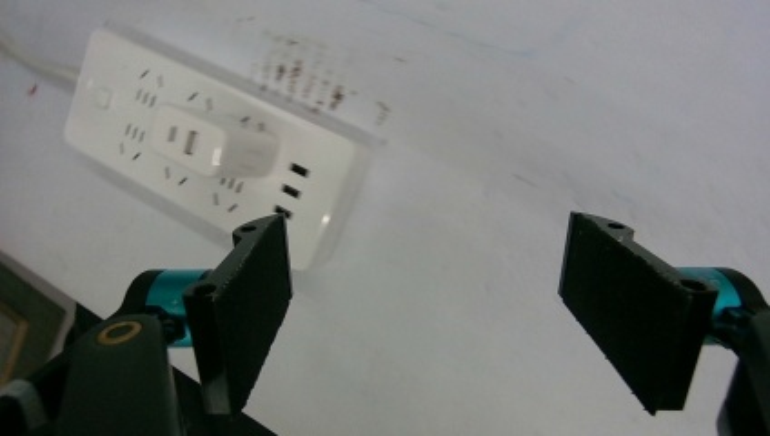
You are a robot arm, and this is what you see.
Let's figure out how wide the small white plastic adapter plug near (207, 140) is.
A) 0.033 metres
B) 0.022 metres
A) 0.033 metres
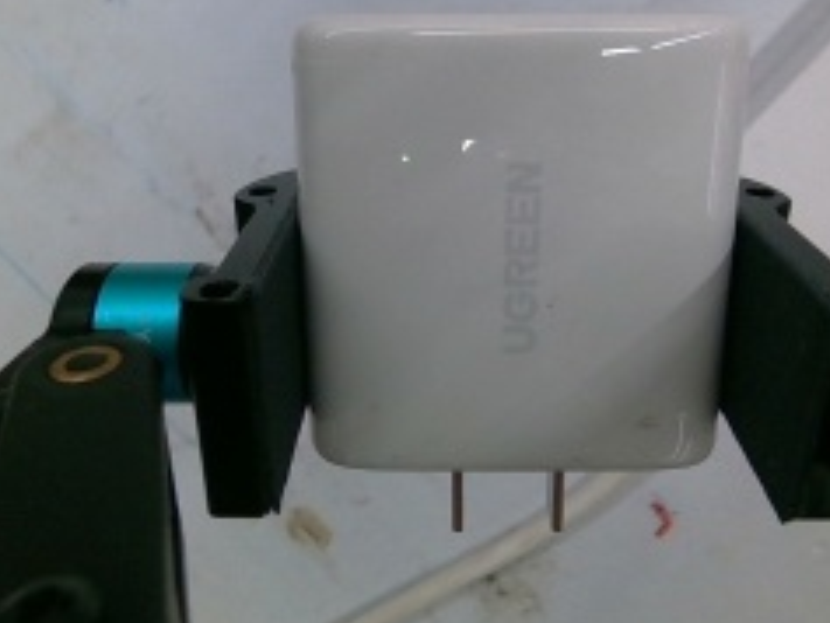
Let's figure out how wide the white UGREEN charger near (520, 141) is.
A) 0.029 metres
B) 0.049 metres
B) 0.049 metres
